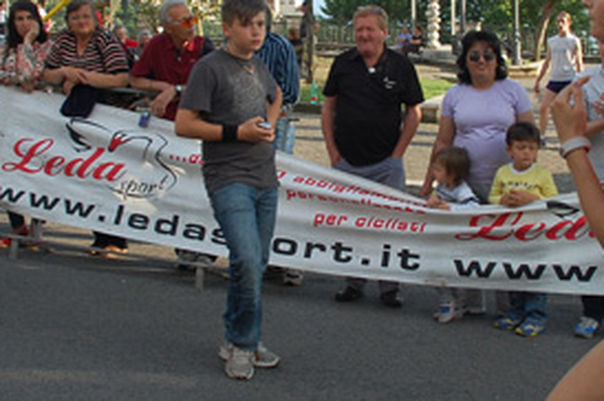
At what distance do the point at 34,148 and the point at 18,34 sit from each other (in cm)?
102

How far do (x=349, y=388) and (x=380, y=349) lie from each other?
683 mm

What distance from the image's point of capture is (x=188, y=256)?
7422 mm

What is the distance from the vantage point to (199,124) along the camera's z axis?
491 cm

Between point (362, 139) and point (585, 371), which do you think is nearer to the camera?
point (585, 371)

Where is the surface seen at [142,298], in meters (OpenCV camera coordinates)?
(-1.04, 0.63, 6.56)

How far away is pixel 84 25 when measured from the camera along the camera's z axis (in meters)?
7.32

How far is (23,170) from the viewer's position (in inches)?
305

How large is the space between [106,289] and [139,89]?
1492 mm

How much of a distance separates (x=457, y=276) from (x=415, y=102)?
4.10ft

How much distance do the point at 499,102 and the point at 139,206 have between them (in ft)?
9.01

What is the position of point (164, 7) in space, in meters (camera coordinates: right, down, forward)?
(-1.00, -1.40, 7.07)

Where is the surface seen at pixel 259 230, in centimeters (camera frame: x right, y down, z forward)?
(-22, 15, 521)

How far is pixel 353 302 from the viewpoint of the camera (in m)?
6.52

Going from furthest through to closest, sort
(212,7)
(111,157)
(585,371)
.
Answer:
(212,7)
(111,157)
(585,371)

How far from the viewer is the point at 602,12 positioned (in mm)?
2396

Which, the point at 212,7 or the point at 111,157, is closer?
the point at 111,157

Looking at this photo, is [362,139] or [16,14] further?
[16,14]

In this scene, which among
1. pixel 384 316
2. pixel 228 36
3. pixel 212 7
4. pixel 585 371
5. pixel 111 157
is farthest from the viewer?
pixel 212 7

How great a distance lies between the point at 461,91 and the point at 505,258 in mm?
1125

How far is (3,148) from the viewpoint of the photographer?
787 cm

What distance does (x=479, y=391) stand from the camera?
4.84m

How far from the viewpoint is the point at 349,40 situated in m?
50.2
